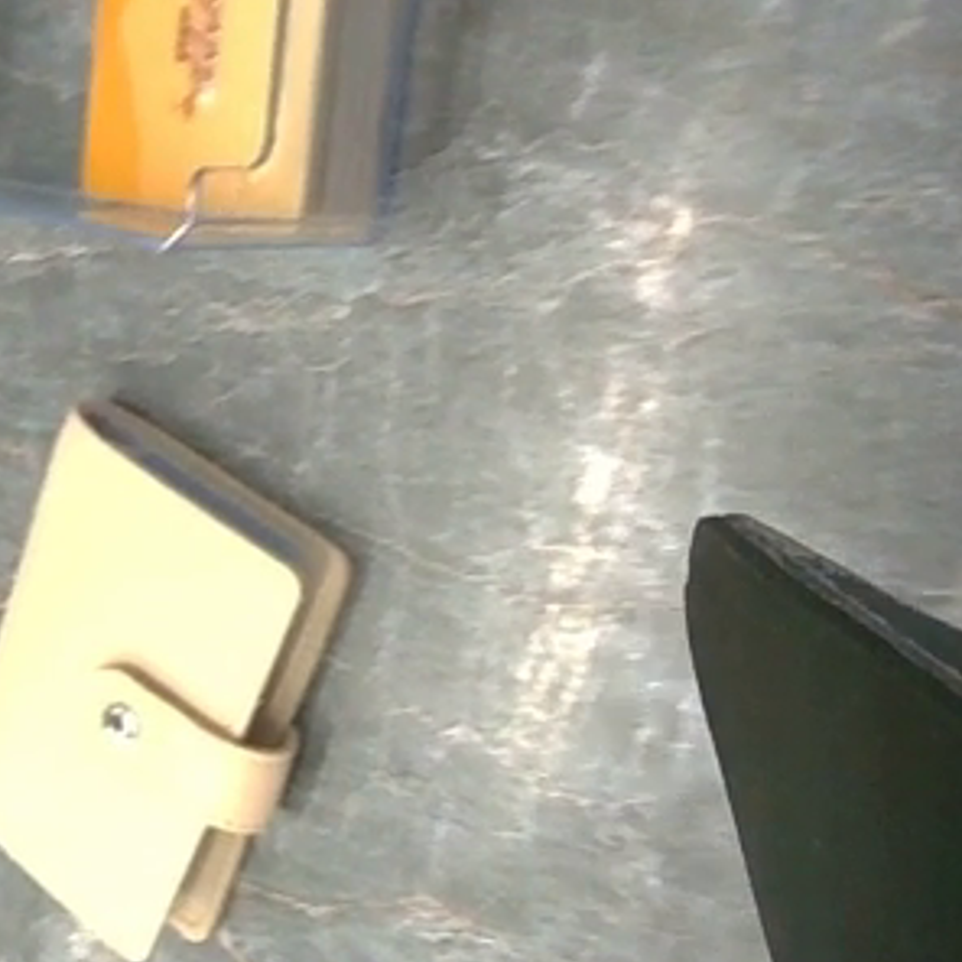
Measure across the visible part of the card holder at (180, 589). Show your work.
True size ≈ 11.0 cm
Opposite edges: (78, 916), (216, 469)
Apparent size = √((216 − 78)² + (916 − 469)²) = 468 px
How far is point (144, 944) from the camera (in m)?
0.312
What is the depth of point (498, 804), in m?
0.277
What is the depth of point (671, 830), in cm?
25.6
